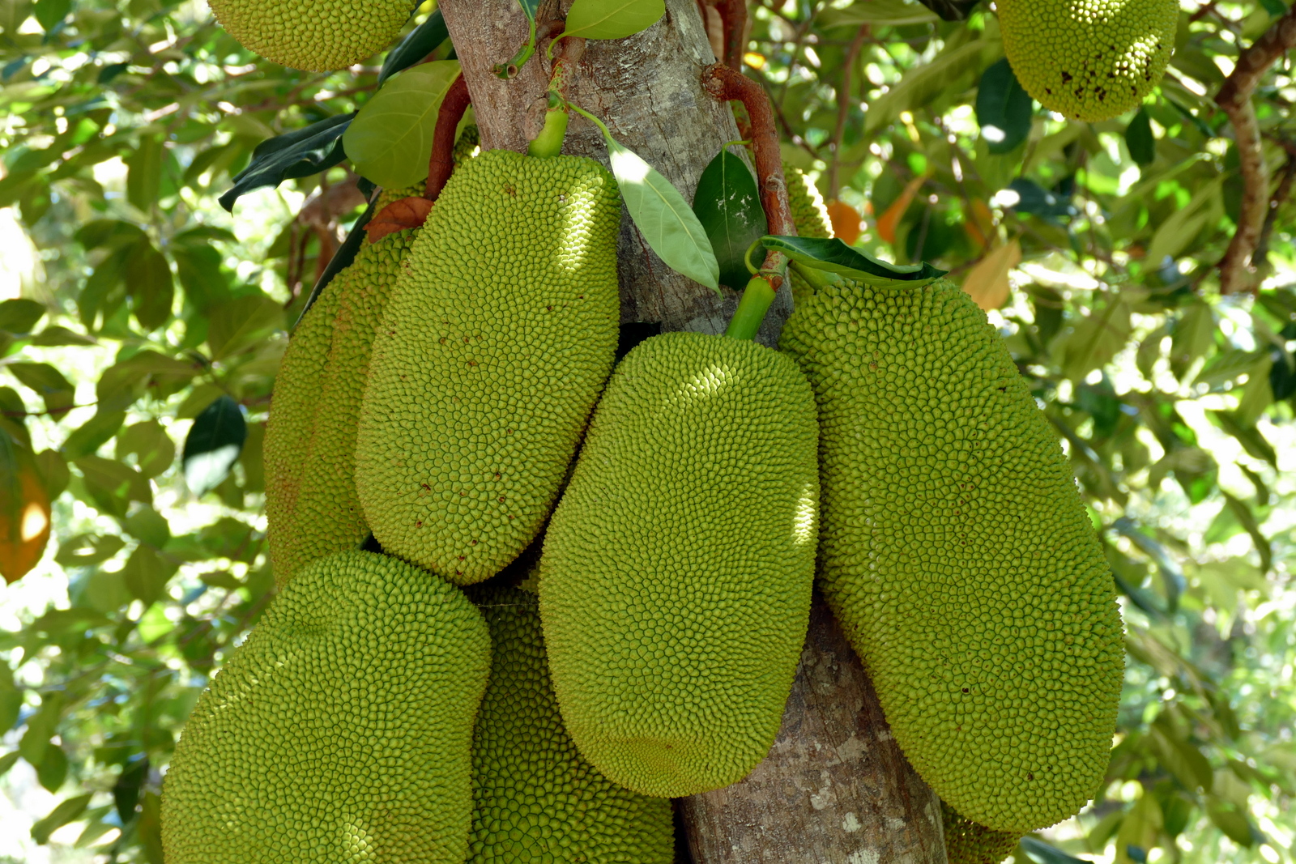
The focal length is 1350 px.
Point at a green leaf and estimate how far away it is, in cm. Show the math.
Location: (852, 261)
Endpoints: (761, 241), (944, 274)
Apparent span = sqrt((944 - 761)^2 + (274 - 241)^2) = 186 px
Real span: about 13.2 cm
Distance from the camera = focal length * real span / apparent span = 1350 * 13.2 / 186 = 95.8 cm
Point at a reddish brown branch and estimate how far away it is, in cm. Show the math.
Location: (760, 140)
Endpoints: (722, 64), (794, 233)
Apparent span = sqrt((794 - 722)^2 + (233 - 64)^2) = 184 px
Real span: about 14.3 cm
Distance from the camera = focal length * real span / apparent span = 1350 * 14.3 / 184 = 104.9 cm
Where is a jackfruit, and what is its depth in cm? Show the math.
Location: (961, 552)
Endpoints: (871, 287), (1050, 824)
Apparent span = sqrt((1050 - 871)^2 + (824 - 287)^2) = 566 px
Real span: about 39.5 cm
Distance from the camera = focal length * real span / apparent span = 1350 * 39.5 / 566 = 94.2 cm
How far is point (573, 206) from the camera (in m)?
0.968
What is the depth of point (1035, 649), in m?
0.917
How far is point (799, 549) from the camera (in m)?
0.929
